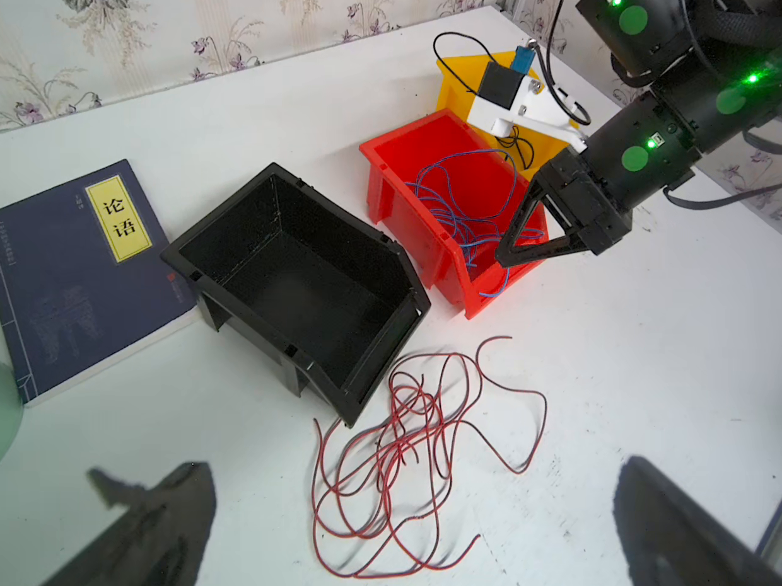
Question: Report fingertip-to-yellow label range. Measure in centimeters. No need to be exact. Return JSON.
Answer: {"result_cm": 40}

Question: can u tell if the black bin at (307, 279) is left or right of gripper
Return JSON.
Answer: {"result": "left"}

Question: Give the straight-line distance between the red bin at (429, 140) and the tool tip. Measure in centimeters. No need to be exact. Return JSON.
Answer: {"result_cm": 40}

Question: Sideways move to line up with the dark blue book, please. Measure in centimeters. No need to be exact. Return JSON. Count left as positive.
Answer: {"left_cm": 27}

